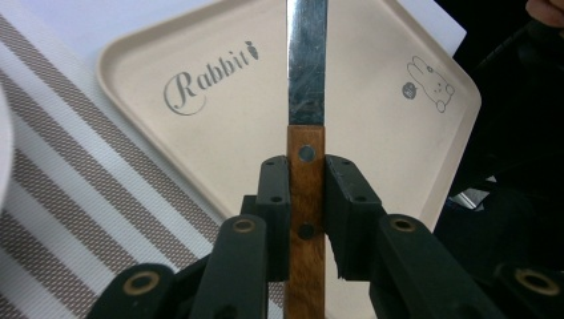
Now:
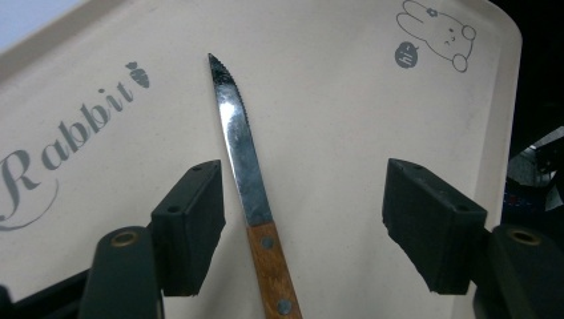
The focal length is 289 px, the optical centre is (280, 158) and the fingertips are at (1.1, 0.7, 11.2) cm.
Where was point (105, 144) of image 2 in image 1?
[231, 84]
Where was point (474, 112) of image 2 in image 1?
[443, 138]
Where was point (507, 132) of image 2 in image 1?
[460, 154]
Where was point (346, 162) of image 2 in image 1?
[364, 141]
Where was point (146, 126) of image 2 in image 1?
[255, 82]
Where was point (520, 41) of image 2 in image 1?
[479, 106]
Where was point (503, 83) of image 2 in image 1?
[464, 127]
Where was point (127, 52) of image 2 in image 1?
[246, 34]
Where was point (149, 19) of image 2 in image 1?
[260, 17]
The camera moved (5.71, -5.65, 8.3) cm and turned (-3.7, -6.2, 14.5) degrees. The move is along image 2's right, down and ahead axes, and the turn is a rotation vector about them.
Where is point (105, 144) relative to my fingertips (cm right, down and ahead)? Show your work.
Same point in image 1: (231, 84)
Lens distortion: small
Without the rotation = (231, 84) rotated by (3.7, 6.2, -14.5) degrees = (243, 76)
Shift in x = 243 − 105 = 138 px
Pixels from centre = 243 − 280 = -37 px
Depth = (focal length × move right − pixels from centre × move ahead) / shift = (289 × 5.71 − (-37) × 8.3) / 138 = (1650.19 − (-307.1)) / 138 = 1957.29 / 138 = 14.2 cm
Right of the camera = (x − centre x) × depth / focal length = (105 − 280) × 14.2 / 289 = -8.6 cm
Down from the camera = (y − centre y) × depth / focal length = (144 − 158) × 14.2 / 289 = -0.7 cm
Offset = (right, down, depth) − fingertips = (-8.6, -0.7, 14.2) − (1.1, 0.7, 11.2) = (-9.7, -1.4, 3.0) cm
Would the fingertips close on that exact spot? no
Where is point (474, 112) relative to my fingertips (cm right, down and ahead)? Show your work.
Same point in image 1: (443, 138)
Lens distortion: small
Without the rotation = (443, 138) rotated by (3.7, 6.2, -14.5) degrees = (475, 69)
Shift in y = 69 − 112 = -43 px
Pixels from centre = 69 − 158 = -89 px
Depth = (focal length × move down − pixels from centre × move ahead) / shift = (289 × (-5.65) − (-89) × 8.3) / (-43) = (-1632.85 − (-738.7)) / (-43) = -894.15 / (-43) = 20.8 cm
Right of the camera = (x − centre x) × depth / focal length = (474 − 280) × 20.8 / 289 = 14.0 cm
Down from the camera = (y − centre y) × depth / focal length = (112 − 158) × 20.8 / 289 = -3.3 cm
Offset = (right, down, depth) − fingertips = (14.0, -3.3, 20.8) − (1.1, 0.7, 11.2) = (12.9, -4.0, 9.6) cm
Would the fingertips close on that exact spot? no
